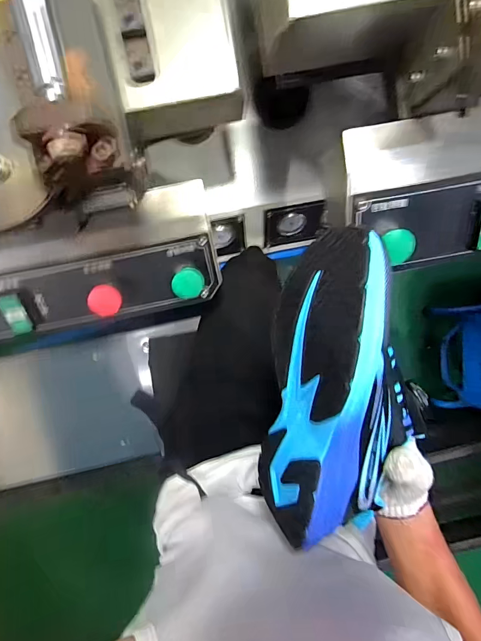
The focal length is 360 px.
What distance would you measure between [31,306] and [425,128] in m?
0.50

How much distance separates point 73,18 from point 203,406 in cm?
51.1

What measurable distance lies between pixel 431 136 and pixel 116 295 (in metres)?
0.40

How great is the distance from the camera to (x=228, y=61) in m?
0.35

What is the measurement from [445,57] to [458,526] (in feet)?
6.86

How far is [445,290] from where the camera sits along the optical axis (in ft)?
5.22

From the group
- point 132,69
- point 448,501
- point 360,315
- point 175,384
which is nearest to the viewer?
point 360,315

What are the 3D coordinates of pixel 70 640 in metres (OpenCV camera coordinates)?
(-0.303, 0.571, 0.641)

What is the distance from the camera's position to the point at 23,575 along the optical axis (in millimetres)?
635

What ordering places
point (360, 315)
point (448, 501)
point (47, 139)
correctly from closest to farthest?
point (360, 315) < point (47, 139) < point (448, 501)

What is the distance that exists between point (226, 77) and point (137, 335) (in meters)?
0.44

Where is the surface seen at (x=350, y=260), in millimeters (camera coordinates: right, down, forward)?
(76, -41, 247)

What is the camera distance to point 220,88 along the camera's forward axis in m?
0.35

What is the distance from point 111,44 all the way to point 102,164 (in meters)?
0.13

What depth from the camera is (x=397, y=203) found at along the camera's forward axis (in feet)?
1.20

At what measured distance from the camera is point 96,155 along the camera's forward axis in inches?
11.53

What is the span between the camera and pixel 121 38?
0.34 m

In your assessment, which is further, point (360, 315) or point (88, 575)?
point (88, 575)

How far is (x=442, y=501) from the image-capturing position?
5.775ft

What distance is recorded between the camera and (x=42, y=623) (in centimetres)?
63.0

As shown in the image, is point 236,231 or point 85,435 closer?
point 236,231

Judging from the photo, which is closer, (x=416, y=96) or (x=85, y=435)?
(x=416, y=96)

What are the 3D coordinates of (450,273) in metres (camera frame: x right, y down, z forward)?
(0.908, -0.202, 1.556)
